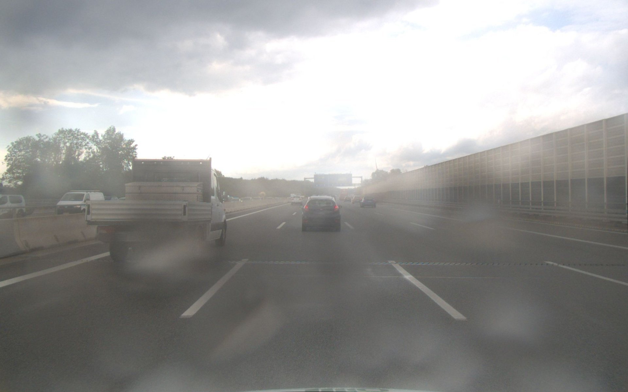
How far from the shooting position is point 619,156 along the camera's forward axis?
90.9ft

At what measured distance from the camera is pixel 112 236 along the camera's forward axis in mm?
10640

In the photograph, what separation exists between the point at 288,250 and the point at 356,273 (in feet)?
14.6

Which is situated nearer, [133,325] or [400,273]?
[133,325]

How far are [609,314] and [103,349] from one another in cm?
614

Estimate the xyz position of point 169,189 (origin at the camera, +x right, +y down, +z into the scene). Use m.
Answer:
(-3.16, -0.06, 11.13)

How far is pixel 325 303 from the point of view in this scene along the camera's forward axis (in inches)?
292

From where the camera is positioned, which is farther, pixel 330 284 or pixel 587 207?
pixel 587 207

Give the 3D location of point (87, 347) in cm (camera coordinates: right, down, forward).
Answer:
(-233, 148, 530)

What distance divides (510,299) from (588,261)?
5904 mm

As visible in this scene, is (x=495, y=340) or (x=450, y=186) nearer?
(x=495, y=340)

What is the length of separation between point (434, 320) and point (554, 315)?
165 centimetres

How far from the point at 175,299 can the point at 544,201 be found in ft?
112

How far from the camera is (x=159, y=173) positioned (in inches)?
468

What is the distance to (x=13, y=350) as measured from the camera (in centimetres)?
522

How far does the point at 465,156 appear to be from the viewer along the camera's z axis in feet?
183

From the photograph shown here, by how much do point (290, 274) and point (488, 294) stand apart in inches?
149

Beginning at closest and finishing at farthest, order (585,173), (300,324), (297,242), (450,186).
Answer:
1. (300,324)
2. (297,242)
3. (585,173)
4. (450,186)

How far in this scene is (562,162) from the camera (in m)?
34.0

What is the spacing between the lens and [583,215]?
28697 millimetres

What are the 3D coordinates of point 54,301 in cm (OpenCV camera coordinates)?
(-378, 148, 753)

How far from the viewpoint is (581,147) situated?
31616 mm

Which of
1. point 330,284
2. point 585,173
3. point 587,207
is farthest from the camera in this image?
point 585,173
